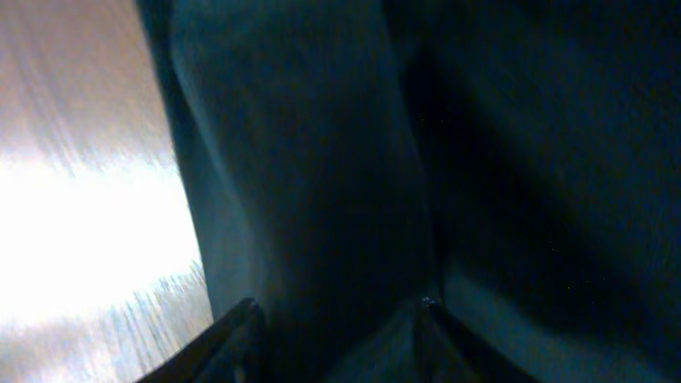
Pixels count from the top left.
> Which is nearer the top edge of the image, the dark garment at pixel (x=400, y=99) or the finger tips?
The dark garment at pixel (x=400, y=99).
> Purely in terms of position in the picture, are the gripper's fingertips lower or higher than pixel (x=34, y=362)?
Higher.
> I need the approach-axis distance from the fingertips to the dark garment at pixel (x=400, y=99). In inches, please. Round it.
About 4 in.
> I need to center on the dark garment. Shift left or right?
Right.
